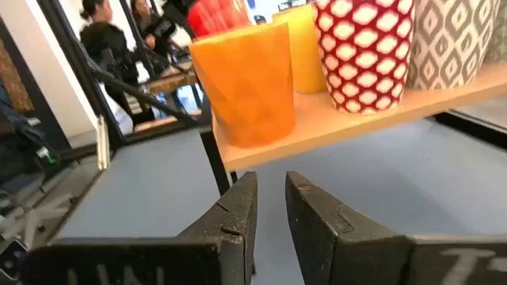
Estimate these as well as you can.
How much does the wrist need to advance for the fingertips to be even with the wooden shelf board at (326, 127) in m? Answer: Around 0.13 m
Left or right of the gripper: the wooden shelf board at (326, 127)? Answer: Right
